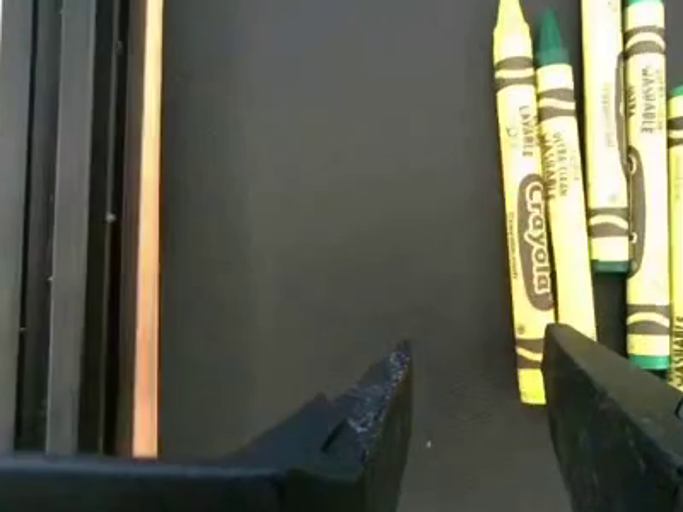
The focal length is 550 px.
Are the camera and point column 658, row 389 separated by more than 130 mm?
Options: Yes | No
No
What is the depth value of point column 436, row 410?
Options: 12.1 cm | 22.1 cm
12.1 cm
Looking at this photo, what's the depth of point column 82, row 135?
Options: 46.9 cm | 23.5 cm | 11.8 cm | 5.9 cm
11.8 cm
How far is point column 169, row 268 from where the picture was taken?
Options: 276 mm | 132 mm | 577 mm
132 mm
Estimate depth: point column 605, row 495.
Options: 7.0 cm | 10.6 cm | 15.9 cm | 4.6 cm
7.0 cm
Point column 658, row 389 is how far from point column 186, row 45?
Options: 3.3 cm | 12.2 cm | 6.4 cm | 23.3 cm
12.2 cm
